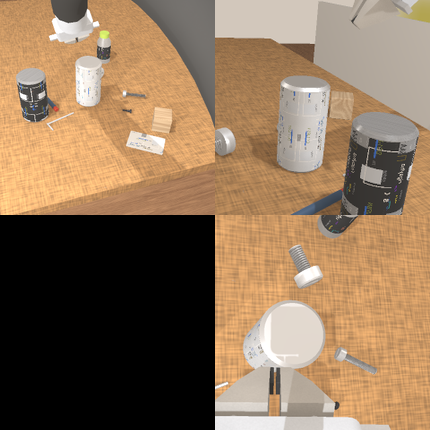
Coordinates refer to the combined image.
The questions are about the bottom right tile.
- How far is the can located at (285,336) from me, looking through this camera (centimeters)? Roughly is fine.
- 26 cm.
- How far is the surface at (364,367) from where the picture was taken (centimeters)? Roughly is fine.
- 41 cm.
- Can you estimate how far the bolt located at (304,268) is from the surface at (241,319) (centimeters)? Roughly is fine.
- 11 cm.
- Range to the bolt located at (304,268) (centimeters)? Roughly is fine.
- 39 cm.
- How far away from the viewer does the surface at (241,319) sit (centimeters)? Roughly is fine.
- 37 cm.
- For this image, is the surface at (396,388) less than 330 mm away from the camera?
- No.
